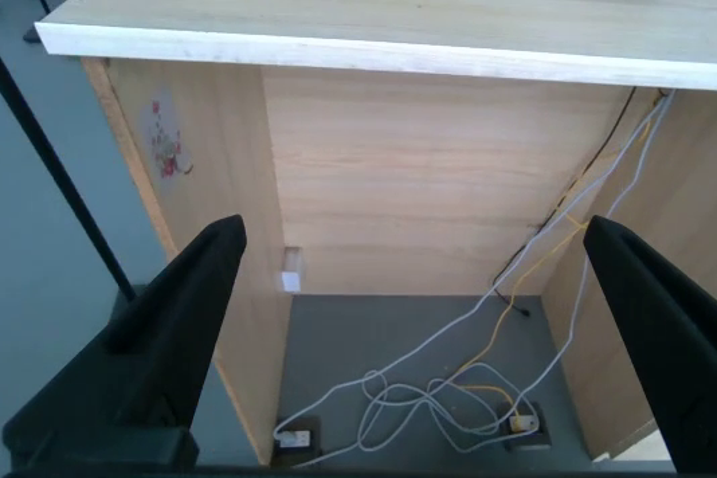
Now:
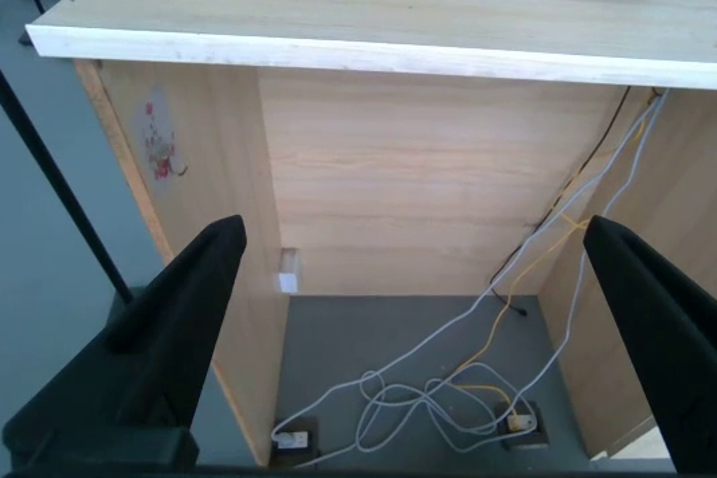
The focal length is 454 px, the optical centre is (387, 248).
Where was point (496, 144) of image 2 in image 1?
[500, 144]
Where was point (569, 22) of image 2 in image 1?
[578, 22]
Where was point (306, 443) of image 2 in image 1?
[308, 442]
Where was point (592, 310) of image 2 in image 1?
[596, 312]
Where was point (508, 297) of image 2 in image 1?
[511, 297]
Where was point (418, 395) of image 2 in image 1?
[420, 395]
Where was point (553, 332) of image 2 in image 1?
[556, 333]
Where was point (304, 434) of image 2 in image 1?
[306, 433]
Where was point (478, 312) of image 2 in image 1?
[481, 312]
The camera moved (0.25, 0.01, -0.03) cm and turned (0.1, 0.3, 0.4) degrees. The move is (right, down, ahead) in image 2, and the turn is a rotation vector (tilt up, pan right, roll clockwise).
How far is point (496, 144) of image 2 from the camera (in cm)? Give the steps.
In image 1: (500, 144)
Lens distortion: small
Without the rotation = (500, 144) rotated by (-0.1, -0.3, -0.4) degrees = (497, 144)
Disparity in x = 497 - 496 = 1 px, too small to triangulate
Depth ≈ 97.8 cm
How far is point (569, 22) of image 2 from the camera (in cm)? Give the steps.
In image 1: (578, 22)
Lens distortion: small
Without the rotation = (578, 22) rotated by (-0.1, -0.3, -0.4) degrees = (573, 22)
Disparity in x = 573 - 569 = 4 px, too small to triangulate
Depth ≈ 31.3 cm
